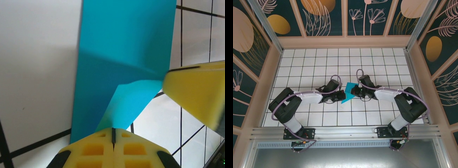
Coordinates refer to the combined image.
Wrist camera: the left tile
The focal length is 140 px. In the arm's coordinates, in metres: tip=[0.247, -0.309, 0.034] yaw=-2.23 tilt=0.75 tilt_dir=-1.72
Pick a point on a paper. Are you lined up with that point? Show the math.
Paper: pixel (123, 46)
Where the gripper would land, going straight down: (95, 124)
Gap right in the image ~ 0.027 m
Gap up in the image ~ 0.064 m
Image right, in the arm's axes = (cos(yaw), sin(yaw)) = (cos(-2.23), sin(-2.23)) = (-0.612, -0.790)
Image up, in the arm's axes = (-sin(yaw), cos(yaw)) = (0.790, -0.612)
Move = gap right * image right + gap up * image up = 0.027 * (-0.612, -0.790) + 0.064 * (0.790, -0.612) = (0.034, -0.060) m
New position = tip + move = (0.247, -0.309) + (0.034, -0.060) = (0.281, -0.369) m
Length of the move = sqrt(0.034**2 + (-0.060)**2) = 0.069 m
Lined up (within 0.02 m)? 0.069 >= 0.02, so no
